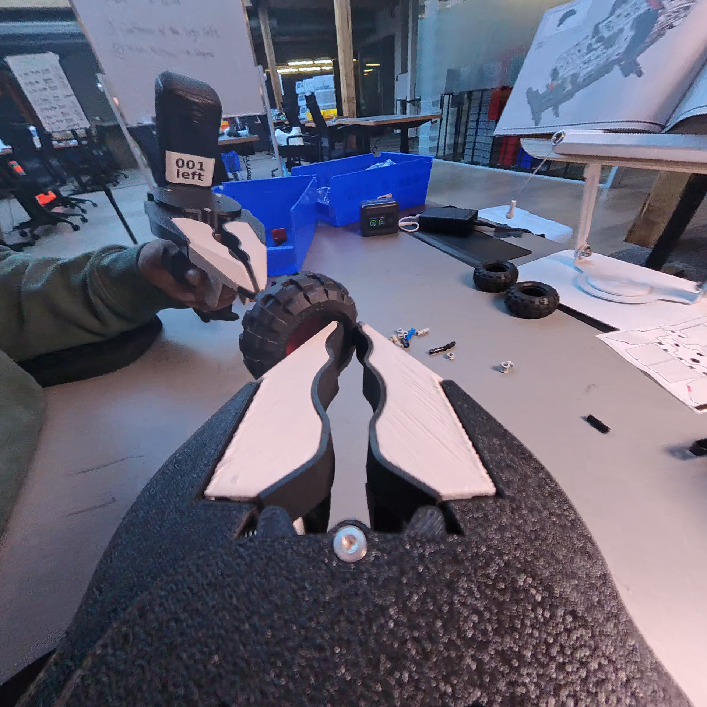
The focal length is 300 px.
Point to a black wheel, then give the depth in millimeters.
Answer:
(296, 319), 118 millimeters

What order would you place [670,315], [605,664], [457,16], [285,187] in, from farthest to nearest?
[457,16]
[285,187]
[670,315]
[605,664]

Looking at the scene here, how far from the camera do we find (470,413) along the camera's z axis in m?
0.084

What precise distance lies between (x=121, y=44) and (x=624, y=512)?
9.164ft

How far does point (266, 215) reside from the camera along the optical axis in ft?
2.243

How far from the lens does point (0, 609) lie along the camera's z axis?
0.174m

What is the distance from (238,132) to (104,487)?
3.268 metres

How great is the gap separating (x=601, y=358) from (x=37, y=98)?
2.787 metres

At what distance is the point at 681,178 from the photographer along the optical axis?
1.714 metres

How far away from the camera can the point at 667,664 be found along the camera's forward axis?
136 millimetres

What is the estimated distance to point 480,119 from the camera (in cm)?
452.0

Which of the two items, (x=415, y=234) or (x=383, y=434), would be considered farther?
(x=415, y=234)

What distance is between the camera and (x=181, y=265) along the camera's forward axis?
0.908 feet

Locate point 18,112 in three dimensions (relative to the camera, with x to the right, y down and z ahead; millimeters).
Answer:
(-5293, -3799, 4683)

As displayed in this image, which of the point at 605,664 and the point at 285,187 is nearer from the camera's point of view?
the point at 605,664

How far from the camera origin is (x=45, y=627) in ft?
0.543

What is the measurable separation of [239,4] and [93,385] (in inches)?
103.34

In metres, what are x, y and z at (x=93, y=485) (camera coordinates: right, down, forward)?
(-0.202, 0.103, 0.231)
